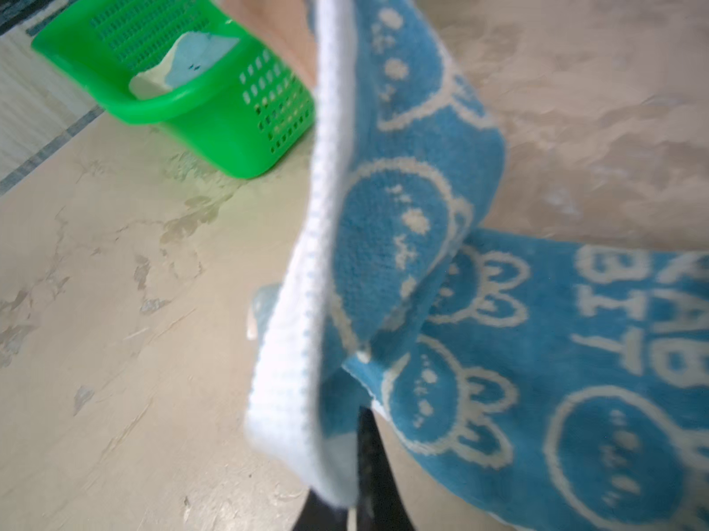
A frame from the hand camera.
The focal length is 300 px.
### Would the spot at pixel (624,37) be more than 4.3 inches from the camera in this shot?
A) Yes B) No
A

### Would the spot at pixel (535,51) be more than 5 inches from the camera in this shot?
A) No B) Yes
B

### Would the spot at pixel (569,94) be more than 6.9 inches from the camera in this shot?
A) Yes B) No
A

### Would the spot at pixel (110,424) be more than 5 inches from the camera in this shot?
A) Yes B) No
A

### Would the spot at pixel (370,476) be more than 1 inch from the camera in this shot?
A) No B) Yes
B

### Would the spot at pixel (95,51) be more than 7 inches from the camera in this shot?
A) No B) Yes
B

